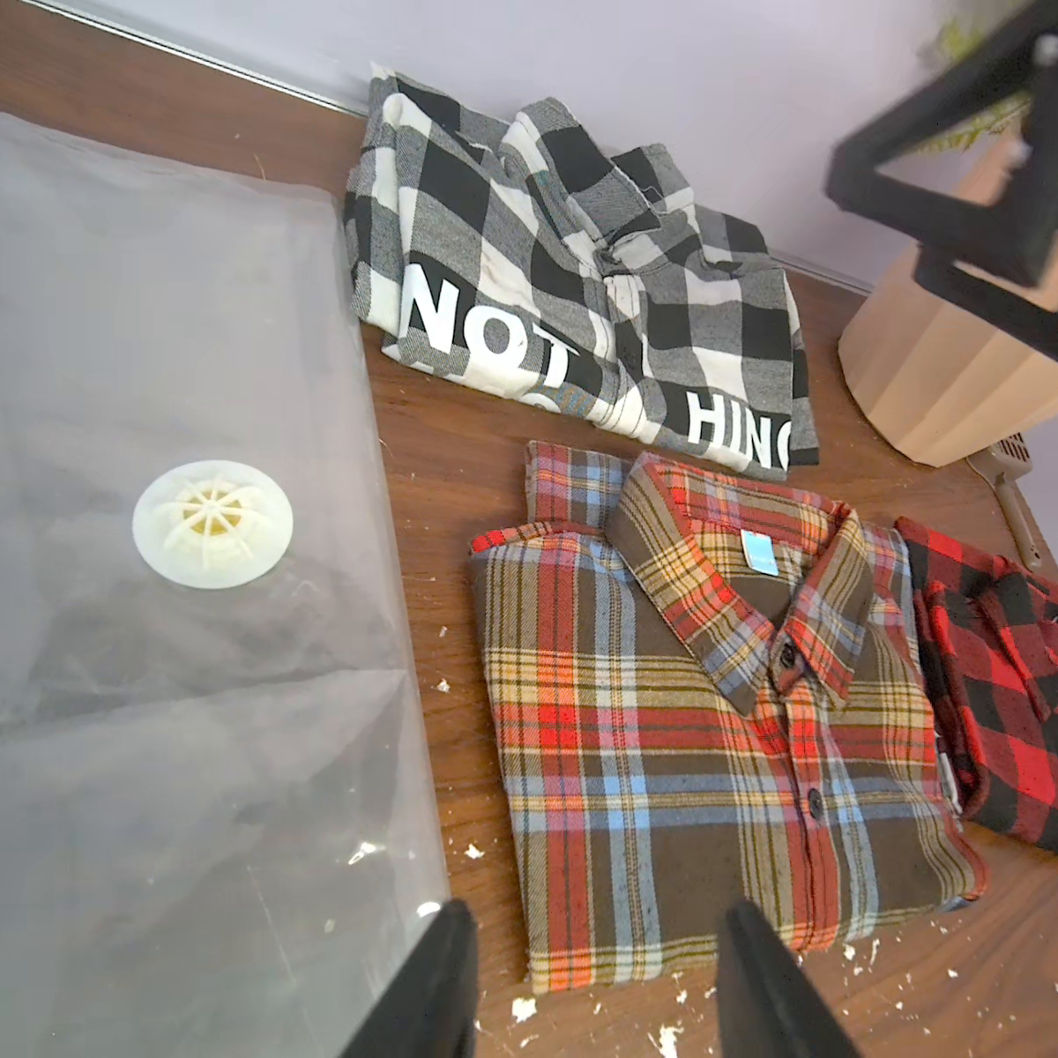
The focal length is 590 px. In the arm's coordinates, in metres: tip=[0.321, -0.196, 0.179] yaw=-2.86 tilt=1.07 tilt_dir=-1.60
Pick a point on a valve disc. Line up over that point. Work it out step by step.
Valve disc: pixel (213, 523)
Going straight down, the gripper lands at: (382, 918)
Error right in the image: about -0.088 m
Error up in the image: about 0.128 m
Image right, in the arm's axes = (cos(yaw), sin(yaw)) = (cos(-2.86), sin(-2.86)) = (-0.961, -0.278)
Image up, in the arm's axes = (-sin(yaw), cos(yaw)) = (0.278, -0.961)
Move = error right * image right + error up * image up = -0.088 * (-0.961, -0.278) + 0.128 * (0.278, -0.961) = (0.120, -0.099) m
Goal = tip + move = (0.321, -0.196) + (0.120, -0.099) = (0.441, -0.295) m
Distance to move = sqrt(0.120^2 + (-0.099)^2) = 0.156 m
Lined up to begin with (within 0.02 m)? 0.156 >= 0.02, so no
